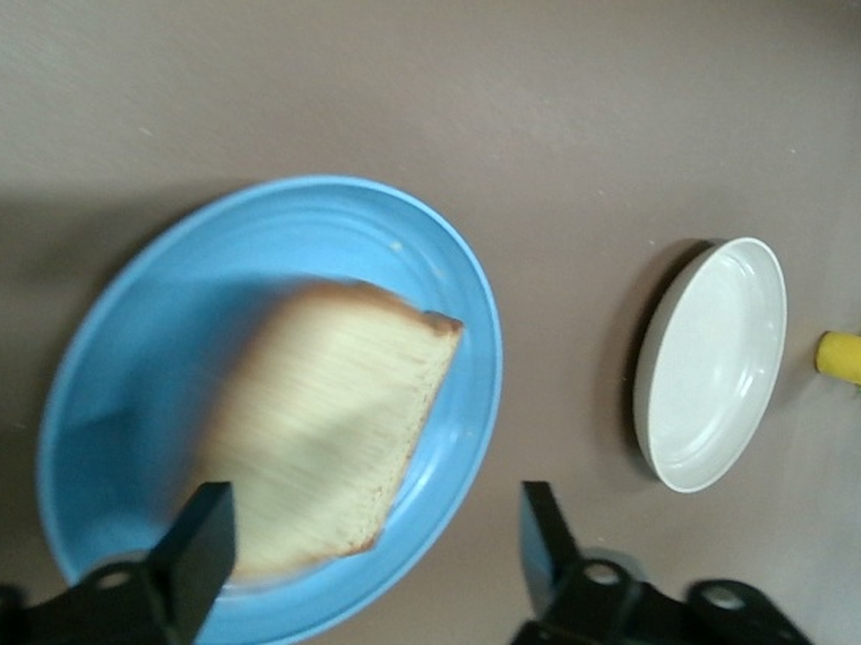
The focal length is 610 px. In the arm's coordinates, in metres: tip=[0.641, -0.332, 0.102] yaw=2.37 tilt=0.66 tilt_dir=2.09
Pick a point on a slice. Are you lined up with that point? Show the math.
Slice: at (328, 393)
Going straight down, the gripper lands at: (287, 424)
Offset right in the image ≈ 0.014 m
Offset up in the image ≈ 0.009 m
Image right, in the arm's axes = (cos(yaw), sin(yaw)) = (cos(2.37), sin(2.37)) = (-0.717, 0.697)
Image up, in the arm's axes = (-sin(yaw), cos(yaw)) = (-0.697, -0.717)
Move = offset right × image right + offset up × image up = 0.014 × (-0.717, 0.697) + 0.009 × (-0.697, -0.717) = (-0.016, 0.003) m
New position = tip + move = (0.641, -0.332) + (-0.016, 0.003) = (0.625, -0.329) m
Distance to move = √((-0.016)² + 0.003²) = 0.016 m
Lined up (within 0.02 m)? 0.016 < 0.02, so yes
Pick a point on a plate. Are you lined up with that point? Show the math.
Plate: at (711, 354)
Going straight down, the gripper lands at: (287, 424)
Offset right in the image ≈ 0.386 m
Offset up in the image ≈ -0.092 m (measured parallel to the ground, though from here the point appears above the landing spot)
Image right, in the arm's axes = (cos(yaw), sin(yaw)) = (cos(2.37), sin(2.37)) = (-0.717, 0.697)
Image up, in the arm's axes = (-sin(yaw), cos(yaw)) = (-0.697, -0.717)
Move = offset right × image right + offset up × image up = 0.386 × (-0.717, 0.697) + (-0.092) × (-0.697, -0.717) = (-0.213, 0.335) m
New position = tip + move = (0.641, -0.332) + (-0.213, 0.335) = (0.428, 0.003) m
Distance to move = √((-0.213)² + 0.335²) = 0.397 m
Lined up (within 0.02 m)? 0.397 ≥ 0.02, so no
